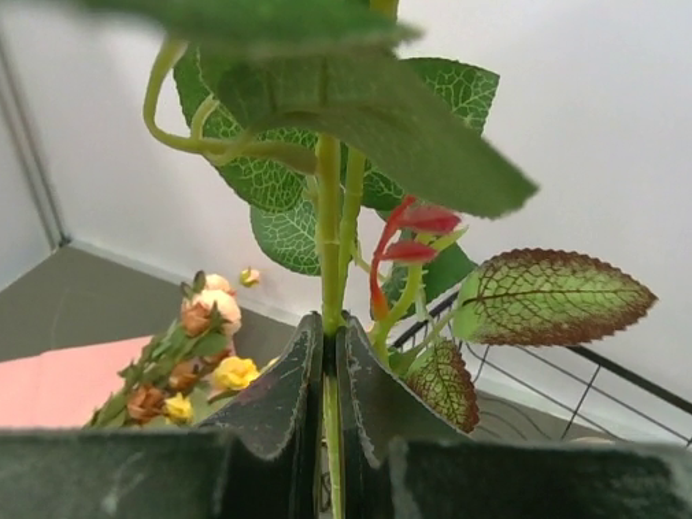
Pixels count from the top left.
- Which is closer to where the photo was taken from, the stem at (x=329, y=208) or the spot at (x=307, y=395)?
- The spot at (x=307, y=395)
- Distance of the spot at (x=143, y=96) from the lens?
- 746 mm
- Which is nearer to us in this shot, the spot at (x=617, y=240) or the spot at (x=561, y=514)?
- The spot at (x=561, y=514)
- How distant is the stem at (x=329, y=208) from the spot at (x=617, y=240)?
- 574 mm
